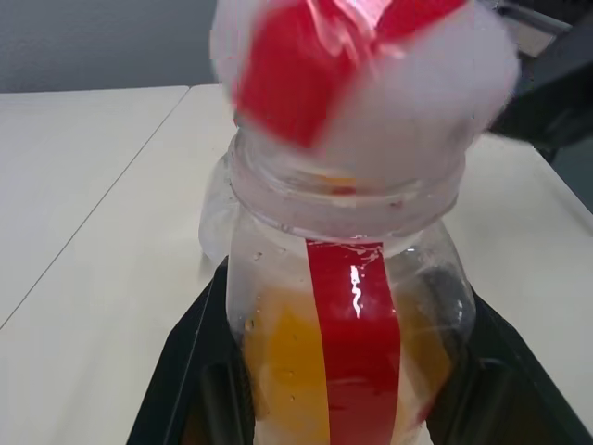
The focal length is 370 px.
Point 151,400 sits 5.6 cm from the camera.
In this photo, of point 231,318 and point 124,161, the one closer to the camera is point 231,318.
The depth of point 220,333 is 6.3 cm.
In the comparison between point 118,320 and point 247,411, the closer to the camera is point 247,411.
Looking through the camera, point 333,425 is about 6.4 cm away.
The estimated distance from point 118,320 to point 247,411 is 16.4 cm.
